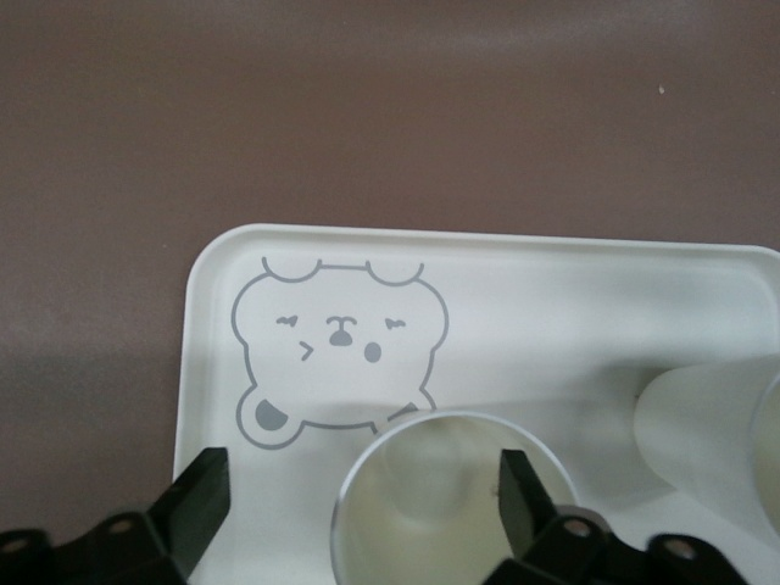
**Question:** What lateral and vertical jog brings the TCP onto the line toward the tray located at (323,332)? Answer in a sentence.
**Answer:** To aim the arm at the tray, jog it 23 mm left and 40 mm up.

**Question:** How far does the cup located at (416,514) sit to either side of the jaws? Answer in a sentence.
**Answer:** Relative to the jaws, the side-to-side position of the cup located at (416,514) is 20 mm right.

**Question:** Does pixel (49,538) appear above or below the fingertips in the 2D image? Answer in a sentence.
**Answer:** Pixel (49,538) appears below the fingertips in the 2D image.

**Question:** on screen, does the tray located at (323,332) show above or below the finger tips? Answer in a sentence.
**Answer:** The tray located at (323,332) appears above the finger tips in the image.

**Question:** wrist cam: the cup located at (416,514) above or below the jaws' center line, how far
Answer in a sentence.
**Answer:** In the gripper frame, the vertical correction needed to align with the cup located at (416,514) is 41 mm down.

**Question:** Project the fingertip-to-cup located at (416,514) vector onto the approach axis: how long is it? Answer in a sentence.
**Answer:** The fingertips would come level with the cup located at (416,514) after a forward move of 48 mm.

